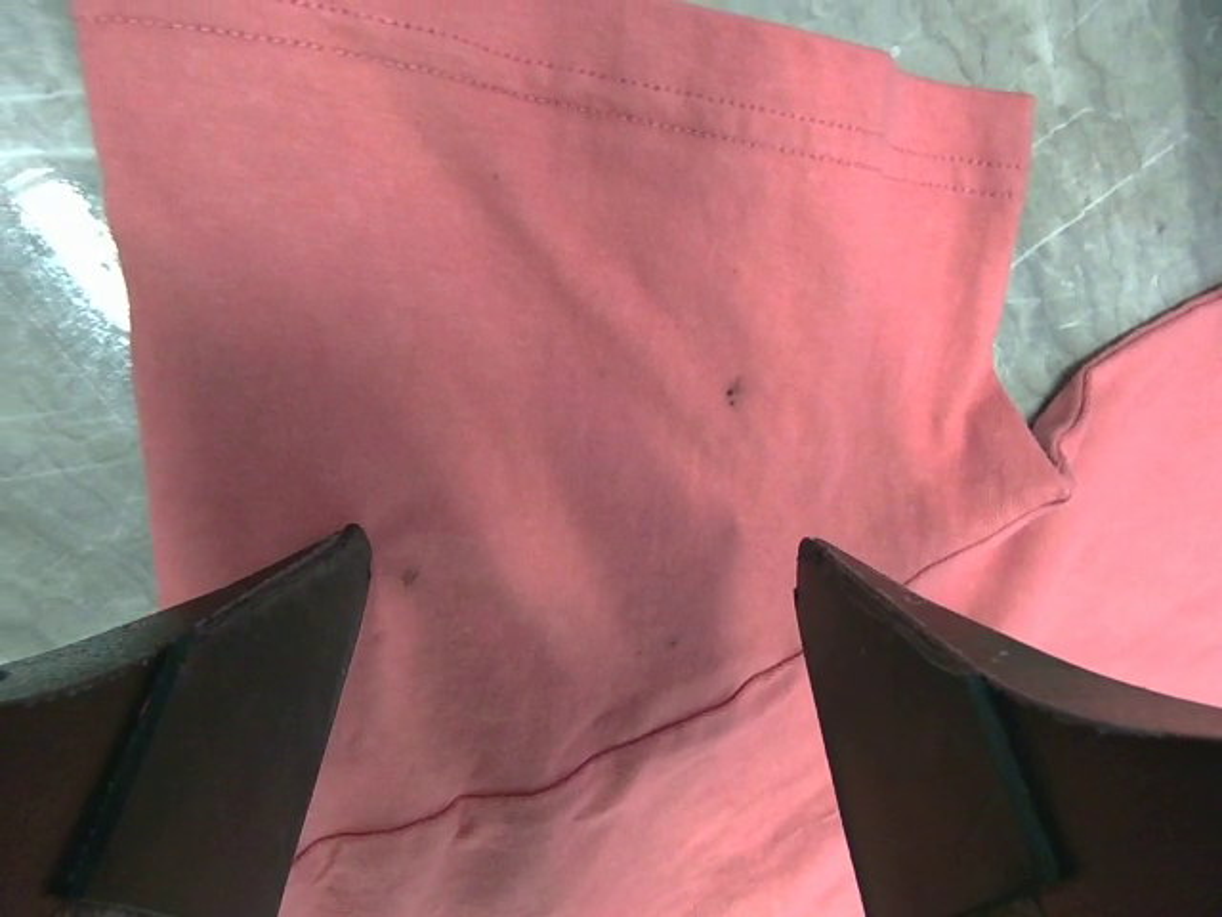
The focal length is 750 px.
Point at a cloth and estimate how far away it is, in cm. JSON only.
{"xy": [596, 300], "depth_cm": 15.4}
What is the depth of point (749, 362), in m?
0.168
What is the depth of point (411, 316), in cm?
14.3
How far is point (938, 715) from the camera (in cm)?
8.4
